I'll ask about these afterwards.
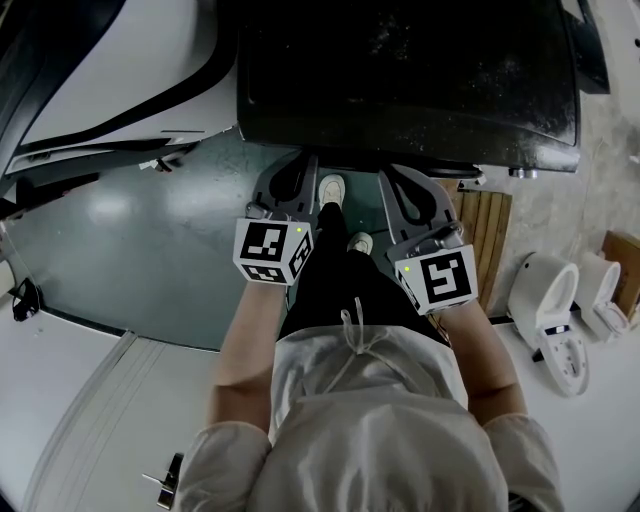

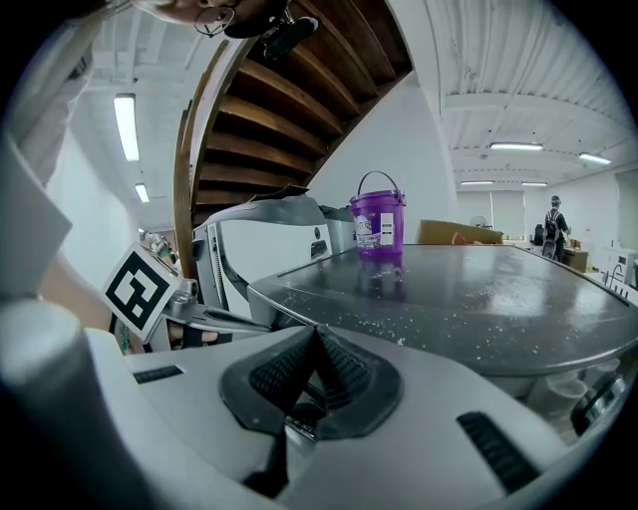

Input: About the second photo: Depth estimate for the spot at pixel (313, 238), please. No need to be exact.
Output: 608 mm
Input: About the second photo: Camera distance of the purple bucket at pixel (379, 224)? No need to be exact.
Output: 378 mm
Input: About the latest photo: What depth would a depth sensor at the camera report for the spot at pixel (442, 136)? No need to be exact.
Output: 911 mm
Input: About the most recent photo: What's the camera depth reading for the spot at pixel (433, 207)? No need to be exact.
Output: 1115 mm
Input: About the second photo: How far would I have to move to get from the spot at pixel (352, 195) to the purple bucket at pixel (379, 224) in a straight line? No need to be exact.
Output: 1243 mm
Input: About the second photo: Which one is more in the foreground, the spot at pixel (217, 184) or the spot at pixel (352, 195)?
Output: the spot at pixel (217, 184)
